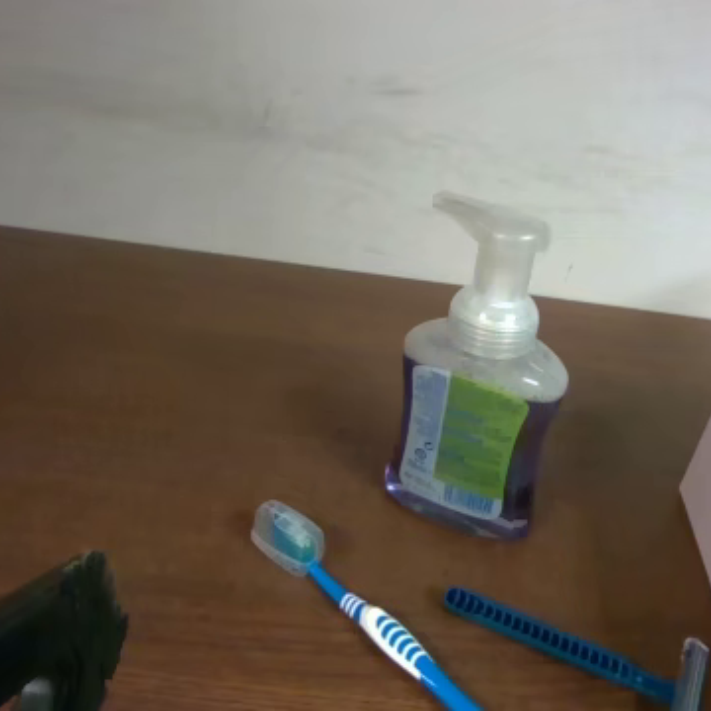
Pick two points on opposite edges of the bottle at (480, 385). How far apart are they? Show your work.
True size ≈ 16.4 cm
Opposite edges: (451, 525), (517, 214)
Apparent size = √((517 - 451)² + (525 - 214)²) = 318 px
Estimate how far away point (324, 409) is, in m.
0.423
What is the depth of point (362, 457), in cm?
38.6
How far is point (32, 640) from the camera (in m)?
0.075
